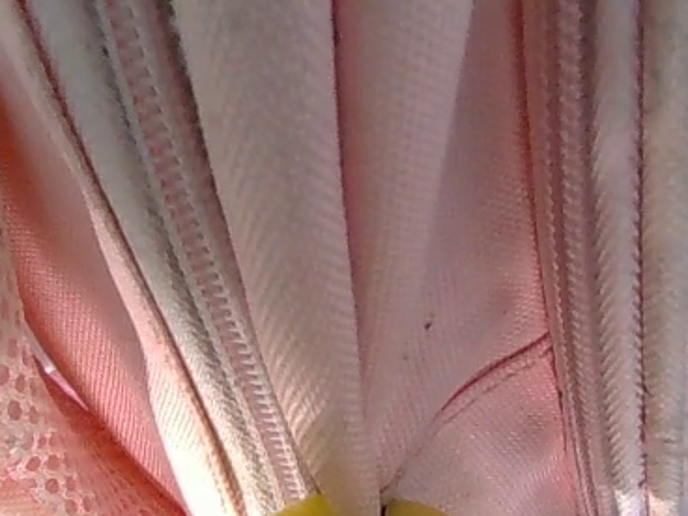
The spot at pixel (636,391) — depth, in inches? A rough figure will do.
As far as I can tell, the spot at pixel (636,391) is 4 inches from the camera.
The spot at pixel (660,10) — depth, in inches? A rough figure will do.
As far as I can tell, the spot at pixel (660,10) is 3 inches from the camera.
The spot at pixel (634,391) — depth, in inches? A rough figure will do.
As far as I can tell, the spot at pixel (634,391) is 4 inches from the camera.
